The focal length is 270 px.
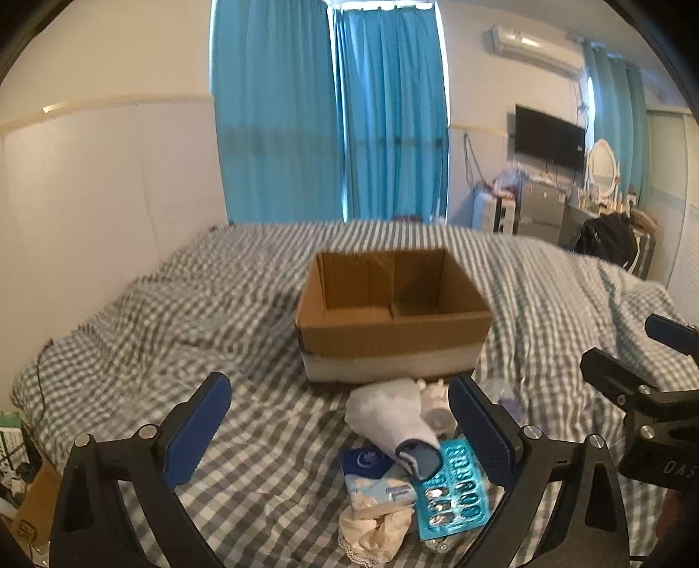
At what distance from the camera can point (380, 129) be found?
1.89m

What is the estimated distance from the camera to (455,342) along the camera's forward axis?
0.26 meters

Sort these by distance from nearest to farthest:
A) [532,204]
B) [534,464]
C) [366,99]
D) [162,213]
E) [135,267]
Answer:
[534,464]
[135,267]
[162,213]
[532,204]
[366,99]

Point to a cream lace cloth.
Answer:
[375, 533]

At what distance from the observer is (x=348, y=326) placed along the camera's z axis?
25.1cm

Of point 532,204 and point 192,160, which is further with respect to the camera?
point 532,204

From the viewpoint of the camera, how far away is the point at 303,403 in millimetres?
294

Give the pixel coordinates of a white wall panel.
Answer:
(88, 218)

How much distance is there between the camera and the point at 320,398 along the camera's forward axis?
0.30 meters

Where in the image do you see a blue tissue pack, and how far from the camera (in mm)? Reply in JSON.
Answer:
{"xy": [375, 478], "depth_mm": 180}

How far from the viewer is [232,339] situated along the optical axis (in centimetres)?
37.9

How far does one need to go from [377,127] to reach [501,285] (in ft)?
6.59

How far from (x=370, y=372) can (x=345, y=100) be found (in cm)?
229.6

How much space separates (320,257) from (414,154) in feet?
6.62

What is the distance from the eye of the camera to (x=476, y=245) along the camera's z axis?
0.58 m

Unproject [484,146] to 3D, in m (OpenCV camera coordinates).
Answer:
(1.138, -1.193, 1.631)

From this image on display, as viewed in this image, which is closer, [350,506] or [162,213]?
[350,506]

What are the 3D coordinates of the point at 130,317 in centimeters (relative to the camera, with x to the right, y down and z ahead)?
(-38.4, 3.5, 38.8)

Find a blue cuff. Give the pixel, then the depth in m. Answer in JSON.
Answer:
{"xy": [393, 419], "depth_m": 0.196}

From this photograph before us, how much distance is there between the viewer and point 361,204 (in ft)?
7.42

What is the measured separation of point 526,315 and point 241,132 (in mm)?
1115

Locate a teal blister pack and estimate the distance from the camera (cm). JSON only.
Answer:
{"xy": [452, 493], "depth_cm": 16.4}
